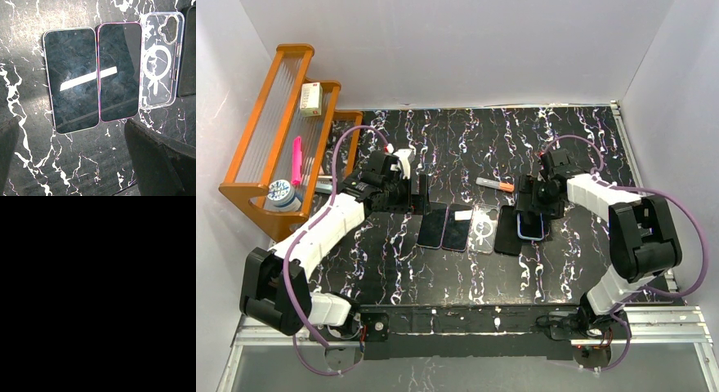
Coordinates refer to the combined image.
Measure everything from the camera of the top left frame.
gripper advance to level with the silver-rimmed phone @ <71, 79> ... 9.7 centimetres.
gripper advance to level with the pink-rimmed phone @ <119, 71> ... 11.9 centimetres.
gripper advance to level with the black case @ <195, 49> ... 17.9 centimetres.
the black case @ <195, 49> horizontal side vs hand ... Right.
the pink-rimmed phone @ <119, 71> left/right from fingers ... 7.0 centimetres right.
